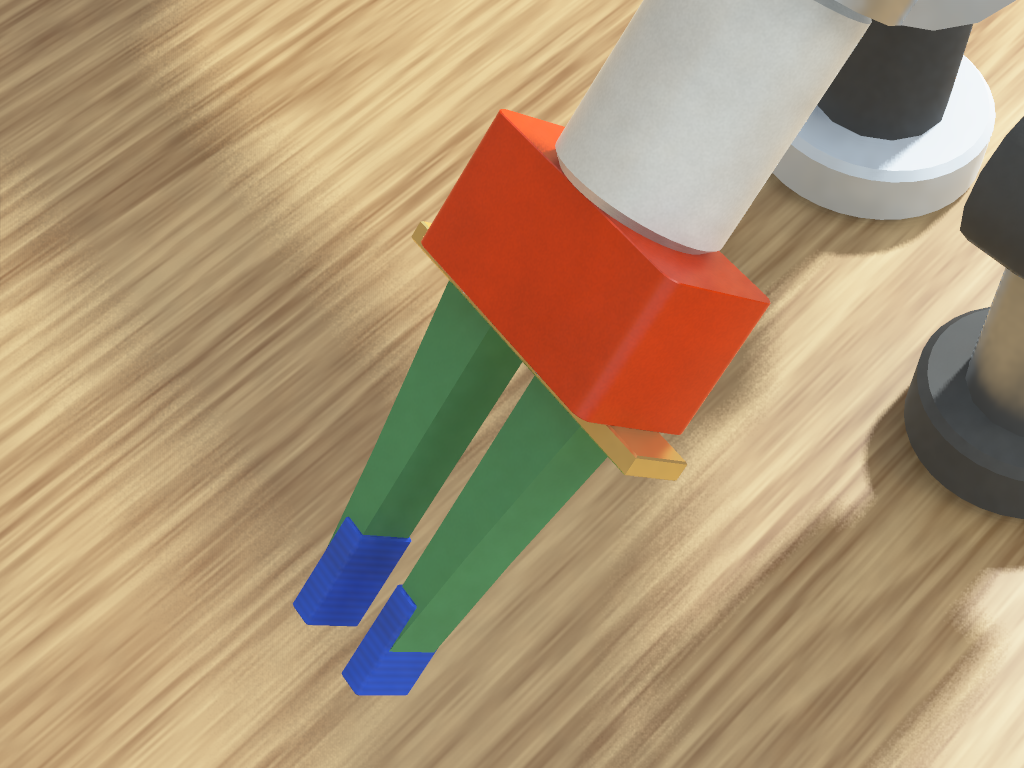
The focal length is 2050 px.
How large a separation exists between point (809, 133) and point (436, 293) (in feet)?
0.67

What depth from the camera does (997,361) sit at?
896 mm

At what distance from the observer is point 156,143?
1038 mm

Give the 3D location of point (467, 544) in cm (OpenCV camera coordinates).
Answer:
(-1.1, 4.1, 52.2)

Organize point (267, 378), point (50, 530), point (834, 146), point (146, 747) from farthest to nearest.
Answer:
point (834, 146)
point (267, 378)
point (50, 530)
point (146, 747)

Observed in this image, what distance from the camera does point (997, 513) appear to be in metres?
0.92

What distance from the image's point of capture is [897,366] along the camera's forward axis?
0.98 metres

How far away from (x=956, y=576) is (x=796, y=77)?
479 mm

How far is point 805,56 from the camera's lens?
47.1cm

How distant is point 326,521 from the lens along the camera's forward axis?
2.959ft

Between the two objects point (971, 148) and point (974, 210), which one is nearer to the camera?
point (974, 210)

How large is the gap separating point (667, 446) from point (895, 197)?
552mm

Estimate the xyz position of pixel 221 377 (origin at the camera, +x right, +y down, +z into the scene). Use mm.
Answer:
(-134, -3, 948)

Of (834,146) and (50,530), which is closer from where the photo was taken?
(50,530)

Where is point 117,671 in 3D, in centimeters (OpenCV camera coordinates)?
(-16.3, 11.9, 84.8)

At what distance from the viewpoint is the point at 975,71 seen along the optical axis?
106.1cm

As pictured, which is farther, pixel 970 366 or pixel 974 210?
pixel 970 366

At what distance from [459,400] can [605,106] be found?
0.307ft

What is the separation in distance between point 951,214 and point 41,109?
0.47 meters

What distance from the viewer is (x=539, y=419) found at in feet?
1.67

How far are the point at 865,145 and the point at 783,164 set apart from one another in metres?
0.04

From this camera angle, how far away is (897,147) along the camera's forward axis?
1022 mm

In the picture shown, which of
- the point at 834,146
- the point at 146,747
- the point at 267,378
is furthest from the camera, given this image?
the point at 834,146
